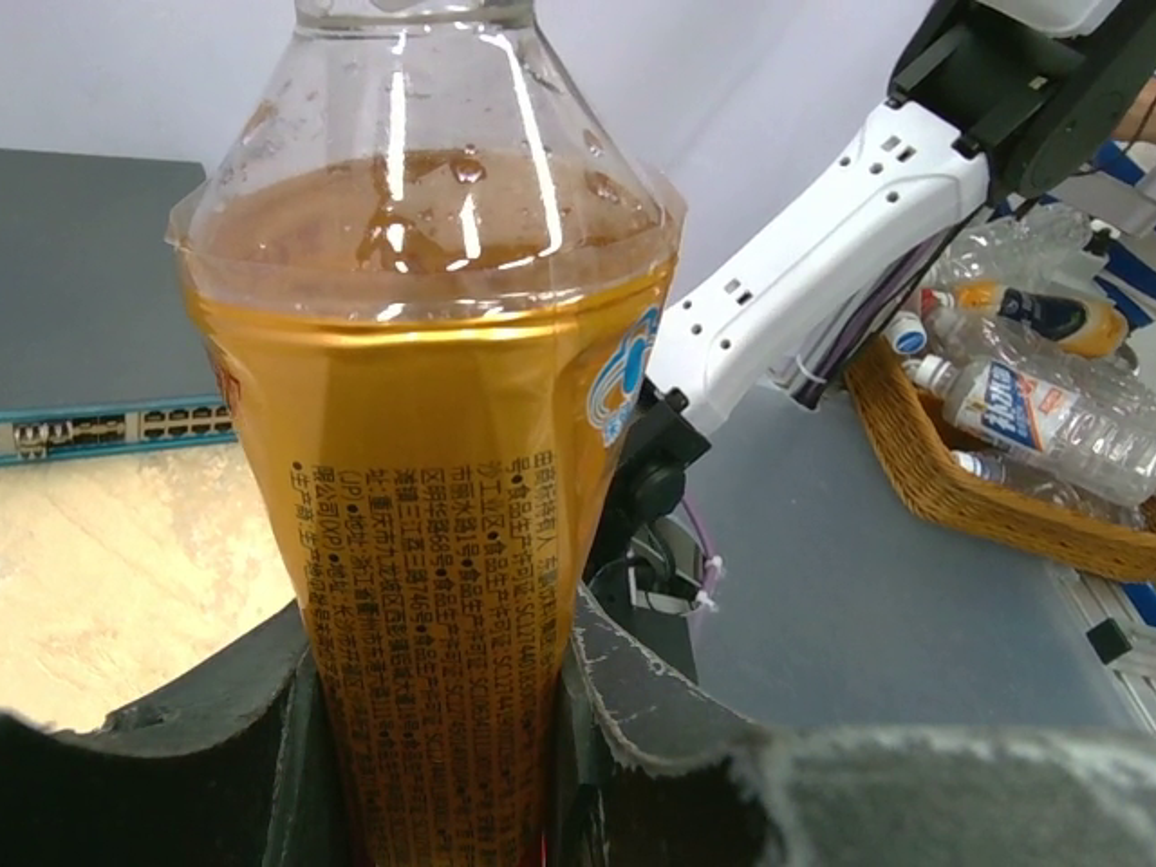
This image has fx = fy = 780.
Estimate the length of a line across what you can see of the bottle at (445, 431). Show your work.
Real size ≈ 4.5 cm
Edge pixels: (219, 379), (613, 471)
Size in pixels = sqrt((613 - 219)^2 + (471 - 379)^2) = 405 px
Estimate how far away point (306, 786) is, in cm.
8.0
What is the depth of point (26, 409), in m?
0.430
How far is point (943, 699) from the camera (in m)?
0.549
